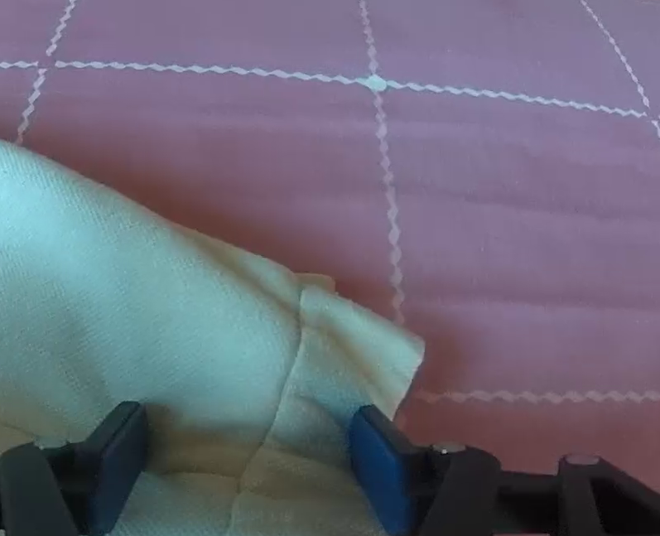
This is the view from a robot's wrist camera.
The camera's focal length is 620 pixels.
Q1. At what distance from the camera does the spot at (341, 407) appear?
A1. ~14.2 centimeters

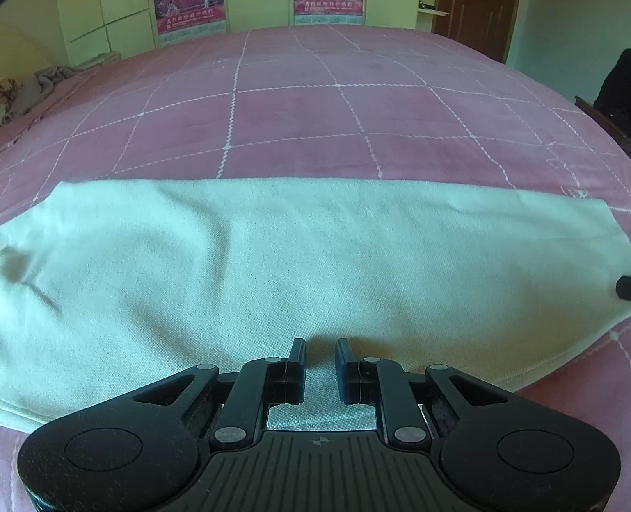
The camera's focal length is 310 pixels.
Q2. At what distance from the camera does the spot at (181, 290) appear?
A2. ~18.5 centimeters

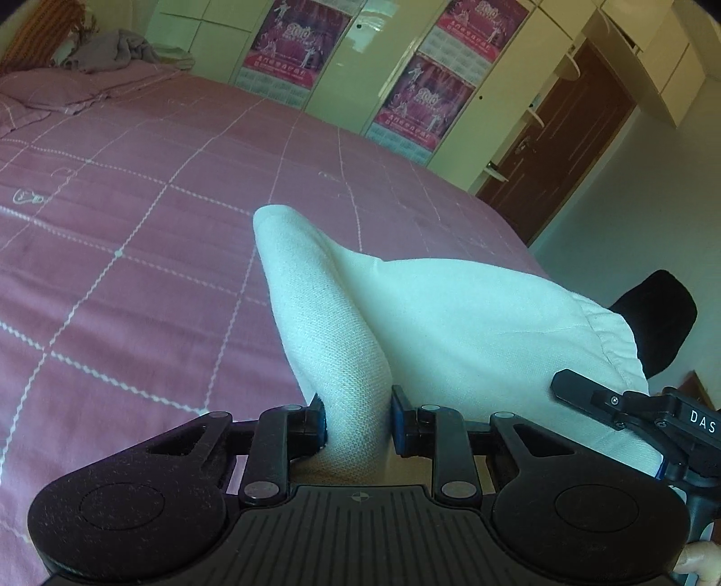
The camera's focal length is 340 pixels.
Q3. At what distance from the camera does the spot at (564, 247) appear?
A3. ~260.9 centimeters

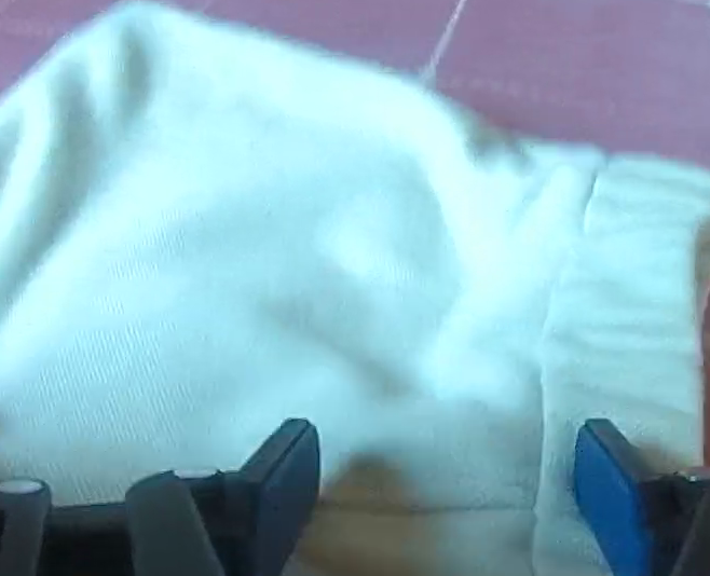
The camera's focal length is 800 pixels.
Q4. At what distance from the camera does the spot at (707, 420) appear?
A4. ~22.4 centimeters

